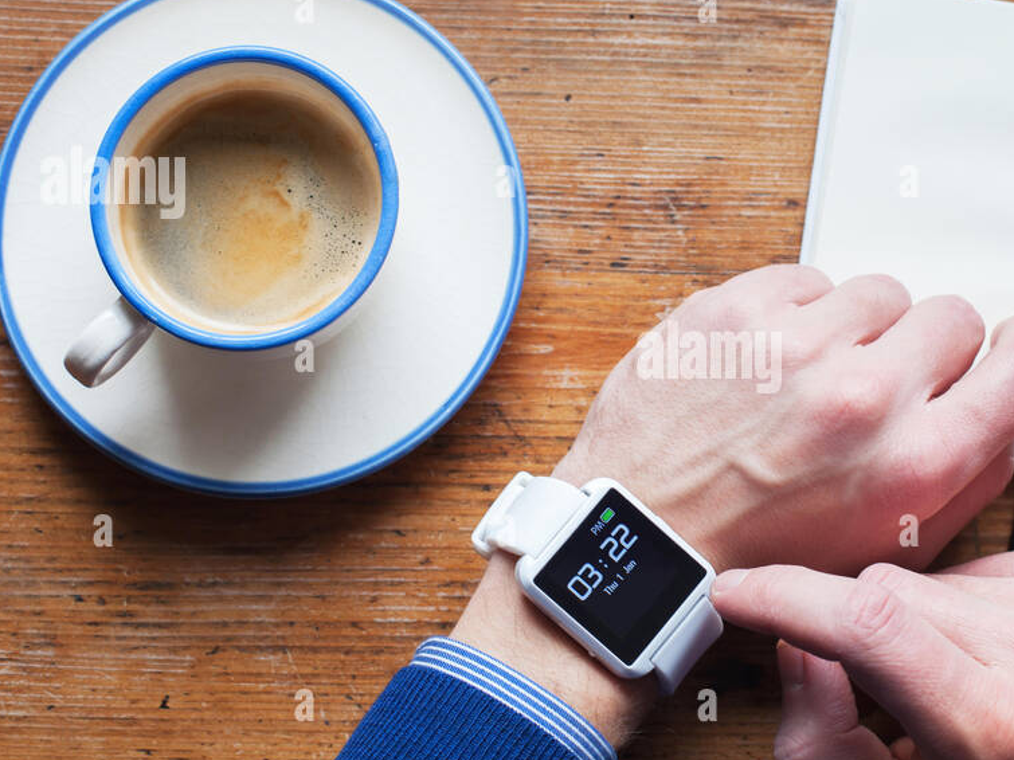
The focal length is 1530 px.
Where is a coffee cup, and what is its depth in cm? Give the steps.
Pixel: (237, 207)
Opposite edges: (75, 377), (348, 87)
Apparent size = sqrt((348 - 75)^2 + (377 - 87)^2) = 398 px
True size: about 11.6 cm
Depth = focal length * true size / apparent size = 1530 * 11.6 / 398 = 44.6 cm
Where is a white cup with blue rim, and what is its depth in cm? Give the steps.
Pixel: (167, 200)
Opposite edges: (75, 377), (337, 78)
Apparent size = sqrt((337 - 75)^2 + (377 - 78)^2) = 398 px
True size: about 11.2 cm
Depth = focal length * true size / apparent size = 1530 * 11.2 / 398 = 43.1 cm
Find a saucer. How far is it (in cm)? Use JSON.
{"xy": [392, 317], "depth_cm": 46.9}
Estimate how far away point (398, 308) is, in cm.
47.0
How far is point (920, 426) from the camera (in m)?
0.46
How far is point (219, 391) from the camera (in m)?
0.46
